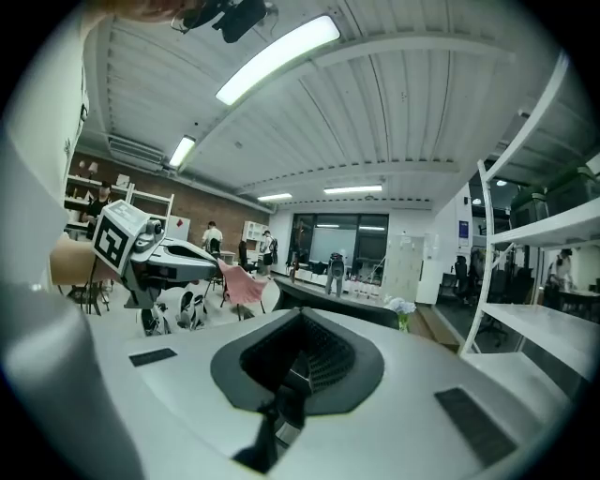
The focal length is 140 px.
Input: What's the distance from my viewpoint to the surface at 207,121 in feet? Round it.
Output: 5 ft.
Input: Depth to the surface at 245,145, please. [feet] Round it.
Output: 8 ft.
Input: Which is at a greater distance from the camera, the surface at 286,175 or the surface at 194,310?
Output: The surface at 286,175.
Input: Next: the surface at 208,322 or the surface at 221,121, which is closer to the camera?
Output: The surface at 221,121.
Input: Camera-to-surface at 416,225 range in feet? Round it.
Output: 11 ft.
